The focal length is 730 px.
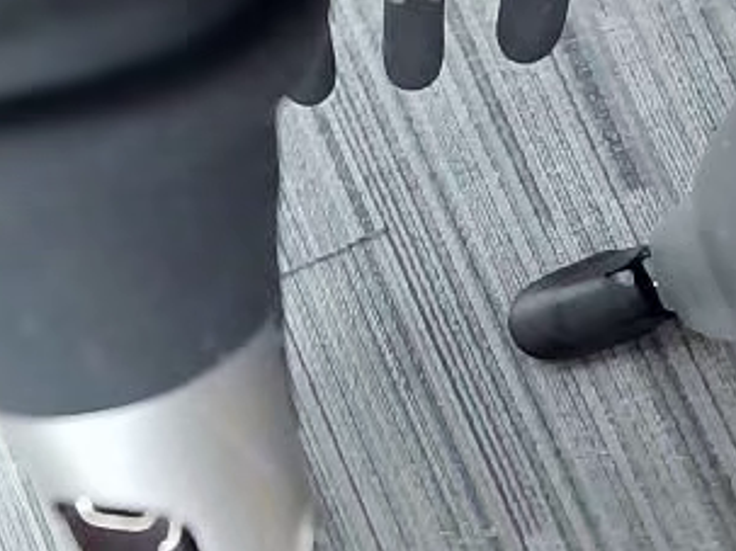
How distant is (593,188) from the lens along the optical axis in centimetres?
57.8

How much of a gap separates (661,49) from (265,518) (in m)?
0.56

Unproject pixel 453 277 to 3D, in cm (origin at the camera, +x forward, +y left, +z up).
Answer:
(60.5, -6.8, -0.2)

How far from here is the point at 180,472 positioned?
8.8 centimetres

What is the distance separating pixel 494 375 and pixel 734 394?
17.1cm

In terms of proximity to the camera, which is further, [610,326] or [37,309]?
[610,326]

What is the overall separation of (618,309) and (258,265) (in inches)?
19.68

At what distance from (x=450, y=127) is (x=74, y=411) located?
1.799ft

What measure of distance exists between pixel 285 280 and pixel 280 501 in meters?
0.54

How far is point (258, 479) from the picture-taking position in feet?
0.32

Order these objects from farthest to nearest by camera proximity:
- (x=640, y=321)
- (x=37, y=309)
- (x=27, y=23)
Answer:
(x=640, y=321) > (x=37, y=309) > (x=27, y=23)

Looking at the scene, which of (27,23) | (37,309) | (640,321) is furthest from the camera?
(640,321)

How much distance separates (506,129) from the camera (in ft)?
1.94

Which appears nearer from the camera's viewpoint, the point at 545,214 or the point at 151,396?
the point at 151,396

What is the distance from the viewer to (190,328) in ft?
0.25

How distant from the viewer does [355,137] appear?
62.0 centimetres

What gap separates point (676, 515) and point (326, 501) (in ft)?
0.90

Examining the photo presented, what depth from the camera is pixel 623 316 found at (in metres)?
0.54

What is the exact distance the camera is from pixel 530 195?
23.18 inches

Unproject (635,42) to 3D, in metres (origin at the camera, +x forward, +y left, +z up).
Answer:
(0.567, -0.200, 0.176)

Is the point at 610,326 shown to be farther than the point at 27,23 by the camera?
Yes

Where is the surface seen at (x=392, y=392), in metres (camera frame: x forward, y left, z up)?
(0.620, -0.019, -0.097)

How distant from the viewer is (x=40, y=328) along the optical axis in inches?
2.72
